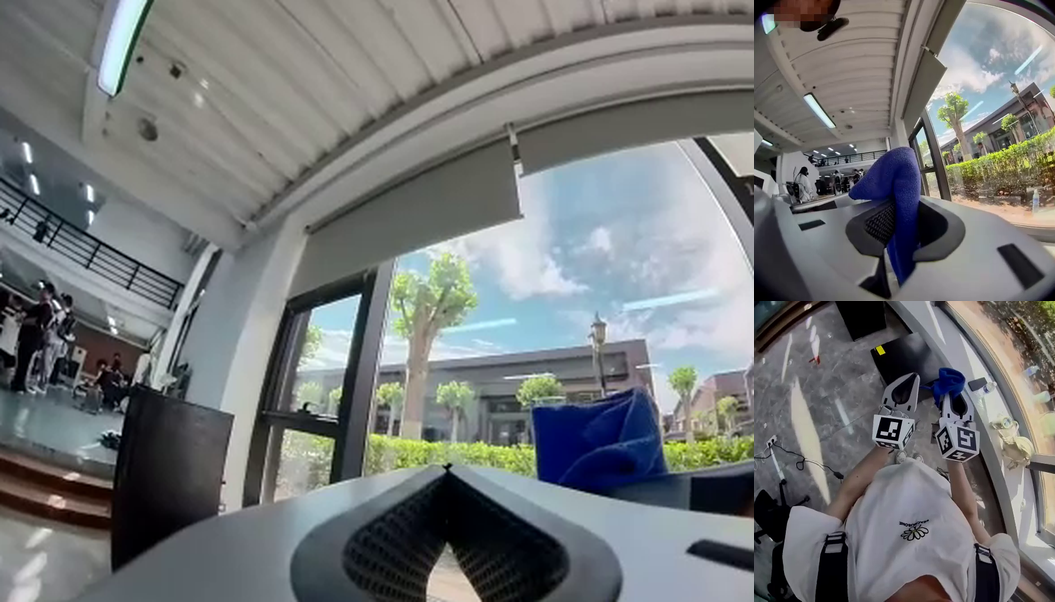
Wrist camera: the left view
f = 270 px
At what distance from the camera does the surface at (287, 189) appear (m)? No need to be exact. 2.47 metres
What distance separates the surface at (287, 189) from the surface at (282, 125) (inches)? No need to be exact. 24 inches
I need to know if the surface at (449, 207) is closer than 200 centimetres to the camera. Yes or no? yes
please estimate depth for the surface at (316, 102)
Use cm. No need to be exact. 176 centimetres
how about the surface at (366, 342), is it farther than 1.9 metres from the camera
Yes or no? no
